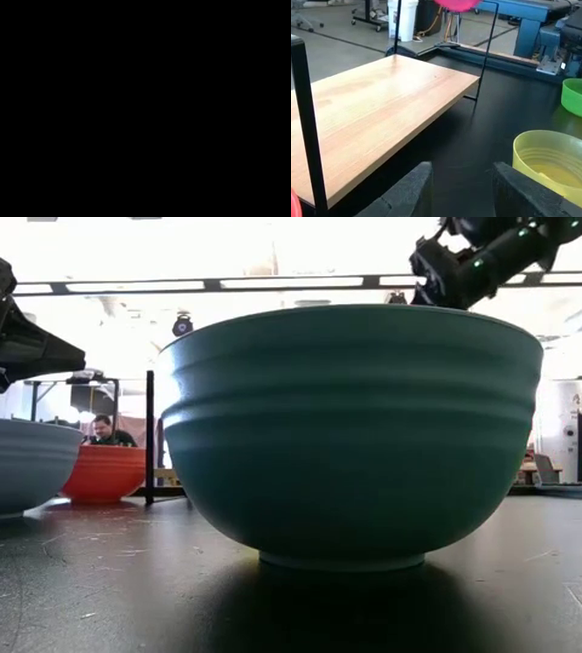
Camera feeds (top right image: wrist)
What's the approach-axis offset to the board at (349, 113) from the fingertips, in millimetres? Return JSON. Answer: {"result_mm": 258}
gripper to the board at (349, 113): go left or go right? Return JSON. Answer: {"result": "left"}
